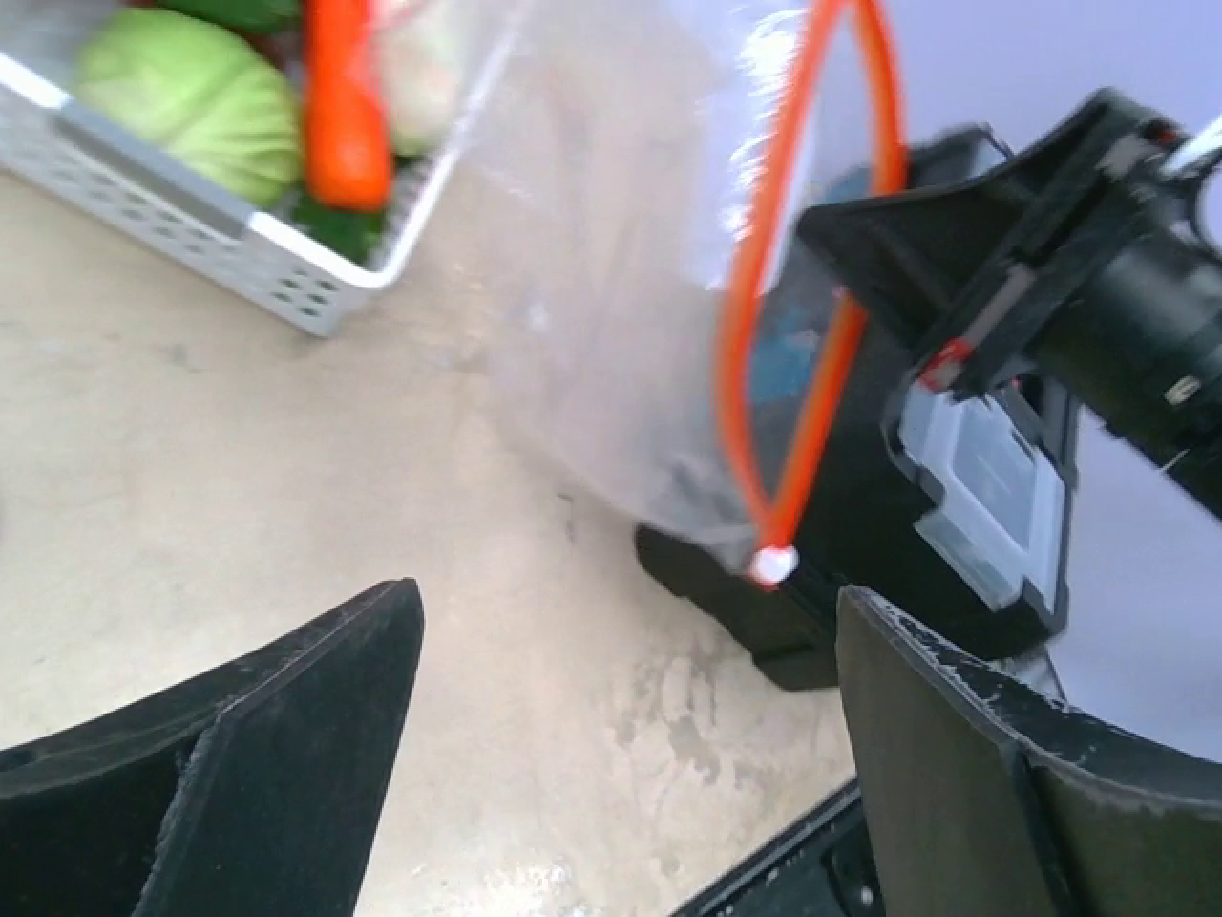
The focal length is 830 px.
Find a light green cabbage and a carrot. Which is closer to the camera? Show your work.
Light green cabbage: at (176, 77), depth ≈ 36.1 cm
Carrot: at (350, 148), depth ≈ 41.8 cm
Comparison: 36.1 < 41.8
Closer: light green cabbage
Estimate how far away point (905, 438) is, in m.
0.411
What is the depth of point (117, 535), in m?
0.365
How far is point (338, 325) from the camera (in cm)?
46.8
